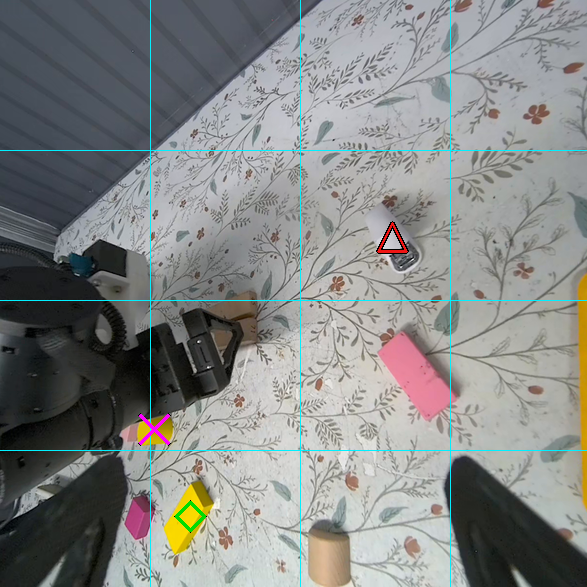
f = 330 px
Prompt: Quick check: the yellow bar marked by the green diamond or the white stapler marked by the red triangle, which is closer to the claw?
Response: the white stapler

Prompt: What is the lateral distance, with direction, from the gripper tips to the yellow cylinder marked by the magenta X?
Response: left by 155 millimeters

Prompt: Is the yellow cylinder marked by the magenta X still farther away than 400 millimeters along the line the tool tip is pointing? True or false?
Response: false

